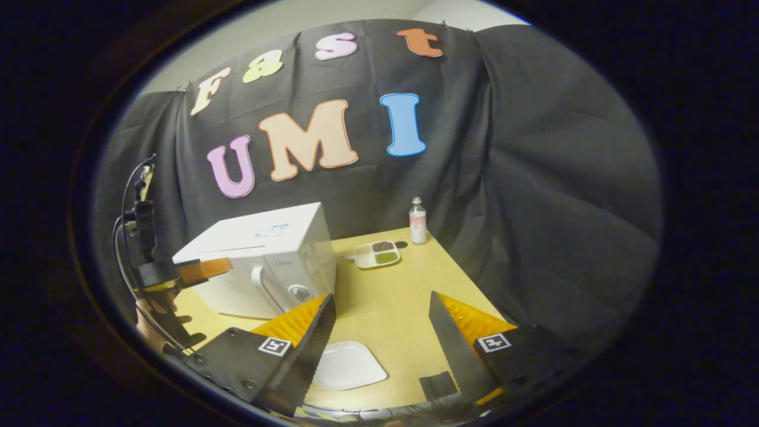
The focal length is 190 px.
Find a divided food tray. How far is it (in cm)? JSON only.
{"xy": [378, 254], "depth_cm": 67.5}
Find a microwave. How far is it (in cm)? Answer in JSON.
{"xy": [275, 242], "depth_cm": 33.3}
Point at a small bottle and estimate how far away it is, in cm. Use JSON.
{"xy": [417, 214], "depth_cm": 66.4}
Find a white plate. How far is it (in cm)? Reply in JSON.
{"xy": [348, 354], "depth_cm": 29.5}
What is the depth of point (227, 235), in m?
0.39
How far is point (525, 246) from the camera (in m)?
0.63
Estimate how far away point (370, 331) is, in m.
0.36
